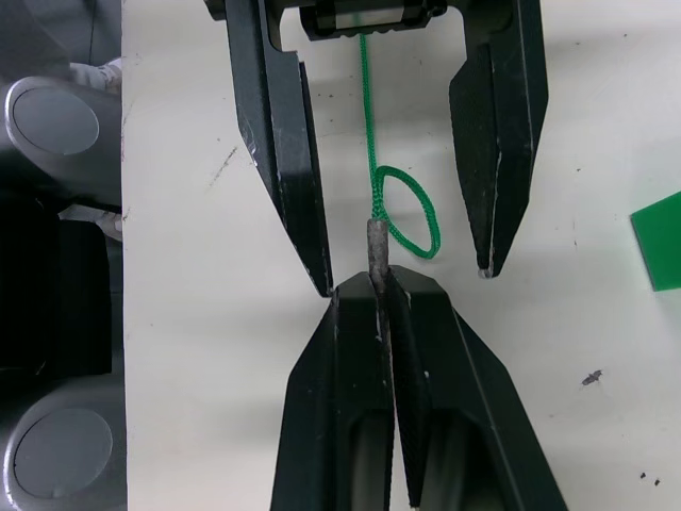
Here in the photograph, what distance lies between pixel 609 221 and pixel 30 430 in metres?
0.345

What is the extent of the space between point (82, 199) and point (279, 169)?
0.332 metres

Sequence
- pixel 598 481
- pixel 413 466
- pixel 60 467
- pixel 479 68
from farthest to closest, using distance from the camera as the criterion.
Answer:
1. pixel 60 467
2. pixel 598 481
3. pixel 479 68
4. pixel 413 466

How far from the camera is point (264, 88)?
8.8 cm

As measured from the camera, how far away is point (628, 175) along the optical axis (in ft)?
0.501

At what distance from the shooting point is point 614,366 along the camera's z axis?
5.54 inches

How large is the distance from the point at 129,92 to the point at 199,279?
9.0cm

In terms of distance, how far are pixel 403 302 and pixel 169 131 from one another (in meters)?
0.139

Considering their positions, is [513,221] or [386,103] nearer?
[513,221]

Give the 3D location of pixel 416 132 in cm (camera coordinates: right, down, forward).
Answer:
(2.9, -4.6, 16.1)

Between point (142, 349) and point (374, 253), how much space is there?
0.349 ft

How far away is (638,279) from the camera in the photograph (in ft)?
0.478

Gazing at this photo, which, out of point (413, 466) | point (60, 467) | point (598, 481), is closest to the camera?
point (413, 466)

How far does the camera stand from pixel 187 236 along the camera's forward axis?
6.45 inches

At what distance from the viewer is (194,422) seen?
15.1 cm

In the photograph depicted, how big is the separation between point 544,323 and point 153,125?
172 millimetres

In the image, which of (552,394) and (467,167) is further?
(552,394)

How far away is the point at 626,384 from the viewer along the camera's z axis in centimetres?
13.9

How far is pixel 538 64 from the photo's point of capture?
0.090m

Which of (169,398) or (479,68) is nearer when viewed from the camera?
(479,68)

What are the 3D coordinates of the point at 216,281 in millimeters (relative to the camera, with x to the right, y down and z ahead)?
(-47, 11, 159)

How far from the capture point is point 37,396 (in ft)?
0.917

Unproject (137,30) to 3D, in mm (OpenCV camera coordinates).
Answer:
(-90, -99, 184)
